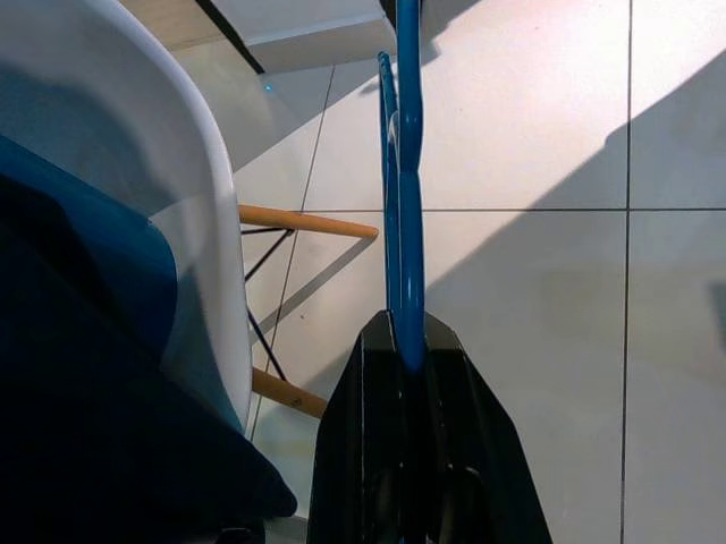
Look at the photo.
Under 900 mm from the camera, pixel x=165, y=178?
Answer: Yes
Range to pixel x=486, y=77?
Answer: ~869 mm
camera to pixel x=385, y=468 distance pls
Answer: ~65 mm
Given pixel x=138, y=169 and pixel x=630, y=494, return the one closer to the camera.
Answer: Pixel x=138, y=169
